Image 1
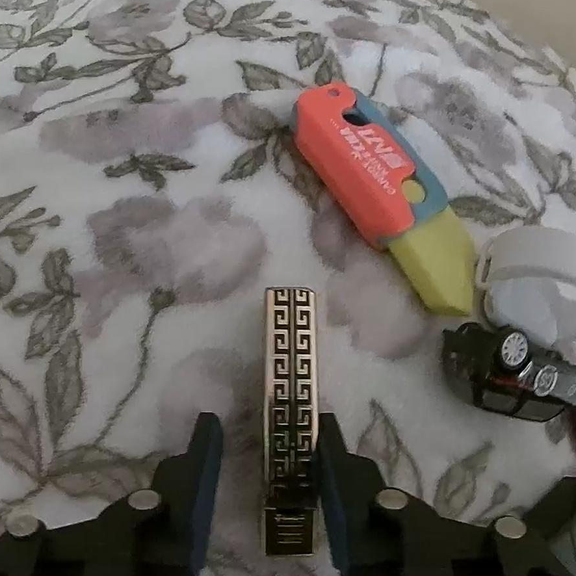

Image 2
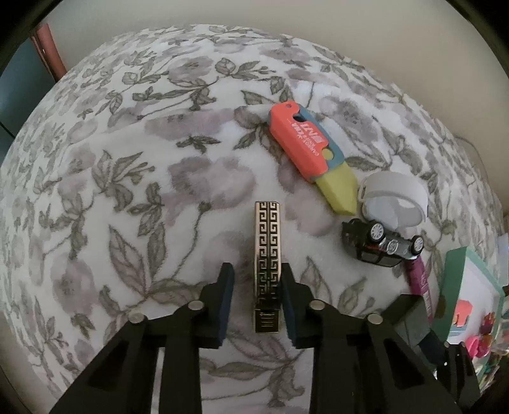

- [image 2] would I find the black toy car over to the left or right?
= right
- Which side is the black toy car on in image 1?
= right
